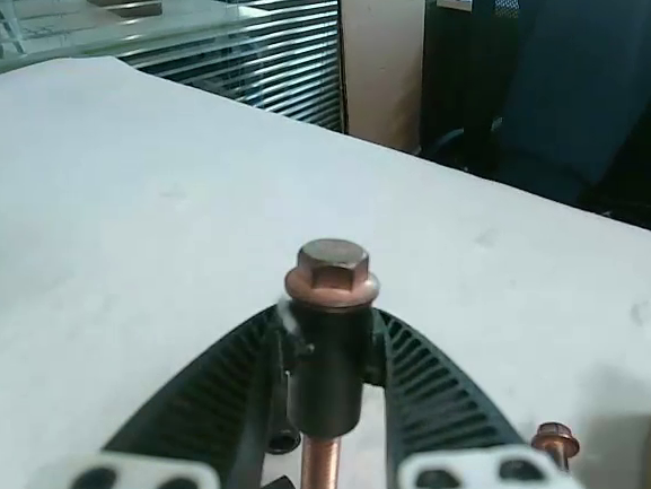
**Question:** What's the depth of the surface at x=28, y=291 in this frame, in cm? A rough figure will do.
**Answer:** 31 centimeters

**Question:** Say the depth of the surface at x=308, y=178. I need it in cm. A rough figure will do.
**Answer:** 46 centimeters

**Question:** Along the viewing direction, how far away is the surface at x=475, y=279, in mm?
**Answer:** 346 millimeters

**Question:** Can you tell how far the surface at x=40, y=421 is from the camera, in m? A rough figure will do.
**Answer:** 0.24 meters

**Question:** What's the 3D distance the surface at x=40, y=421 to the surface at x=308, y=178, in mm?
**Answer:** 282 millimeters

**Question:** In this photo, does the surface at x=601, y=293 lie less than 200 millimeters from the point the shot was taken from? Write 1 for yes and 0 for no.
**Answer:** 0

